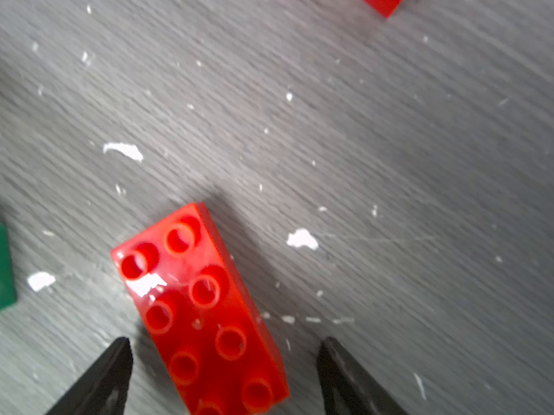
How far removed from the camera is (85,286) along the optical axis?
0.092 m

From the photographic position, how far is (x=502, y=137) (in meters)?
0.105

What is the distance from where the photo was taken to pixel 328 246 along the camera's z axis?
100 mm

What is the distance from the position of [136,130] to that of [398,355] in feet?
0.406

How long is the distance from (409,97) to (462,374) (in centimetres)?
9.3

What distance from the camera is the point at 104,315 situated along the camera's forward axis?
0.306 ft

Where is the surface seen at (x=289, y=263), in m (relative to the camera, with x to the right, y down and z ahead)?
(0.003, 0.019, 0.099)

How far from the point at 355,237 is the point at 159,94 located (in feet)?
0.289

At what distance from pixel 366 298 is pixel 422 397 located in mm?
38

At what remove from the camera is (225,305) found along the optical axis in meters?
0.079

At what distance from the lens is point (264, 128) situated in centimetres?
9.6

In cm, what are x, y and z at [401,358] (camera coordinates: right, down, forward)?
(4.3, 5.0, 10.5)

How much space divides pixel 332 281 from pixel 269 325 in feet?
0.091

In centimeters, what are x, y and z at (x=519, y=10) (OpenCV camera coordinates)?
(7.9, -6.2, 10.3)

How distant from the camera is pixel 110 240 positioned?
9.2 cm

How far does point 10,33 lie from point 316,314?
0.157 m

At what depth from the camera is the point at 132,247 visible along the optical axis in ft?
0.241

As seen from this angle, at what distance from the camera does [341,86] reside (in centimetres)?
9.8
